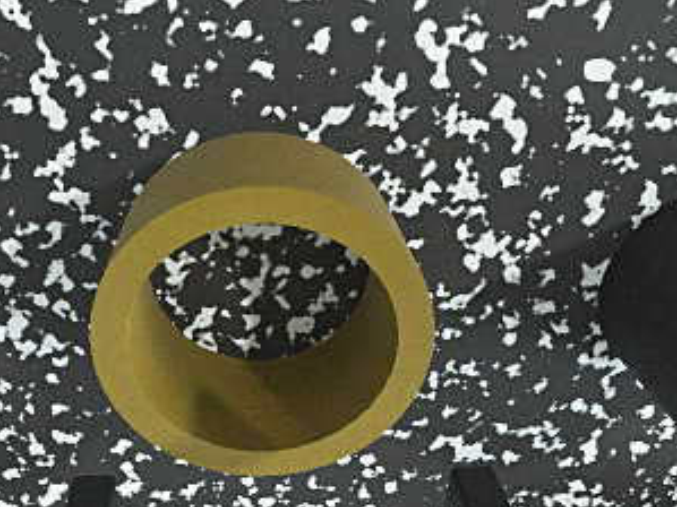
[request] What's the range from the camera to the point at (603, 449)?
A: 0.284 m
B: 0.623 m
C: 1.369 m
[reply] A
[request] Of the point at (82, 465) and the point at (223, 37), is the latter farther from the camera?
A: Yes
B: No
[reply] B
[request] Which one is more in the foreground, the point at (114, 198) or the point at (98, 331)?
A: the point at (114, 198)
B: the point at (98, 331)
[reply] B
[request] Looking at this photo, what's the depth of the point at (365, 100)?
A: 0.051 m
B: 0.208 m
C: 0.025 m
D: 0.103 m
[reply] B
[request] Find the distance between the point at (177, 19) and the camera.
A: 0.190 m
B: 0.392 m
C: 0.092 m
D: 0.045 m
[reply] A
